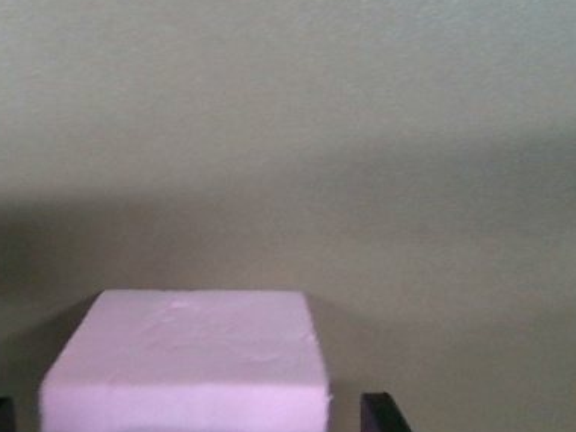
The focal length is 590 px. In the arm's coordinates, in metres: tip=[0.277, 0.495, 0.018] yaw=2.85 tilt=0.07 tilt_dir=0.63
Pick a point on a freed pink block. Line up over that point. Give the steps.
Freed pink block: pixel (184, 422)
Where the gripper would land: (191, 402)
Gap right in the image ≈ 0.001 m
Gap up in the image ≈ 0.013 m (measured parallel to the ground, though from here the point appears below the landing spot)
Image right, in the arm's axes = (cos(yaw), sin(yaw)) = (cos(2.85), sin(2.85)) = (-0.958, 0.287)
Image up, in the arm's axes = (-sin(yaw), cos(yaw)) = (-0.287, -0.958)
Move = gap right · image right + gap up · image up = 0.001 · (-0.958, 0.287) + 0.013 · (-0.287, -0.958) = (-0.005, -0.012) m
Target = tip + move = (0.277, 0.495) + (-0.005, -0.012) = (0.272, 0.483) m
Distance to move = √((-0.005)² + (-0.012)²) = 0.013 m
Lined up before moving (within 0.02 m)? 0.013 < 0.02, so yes
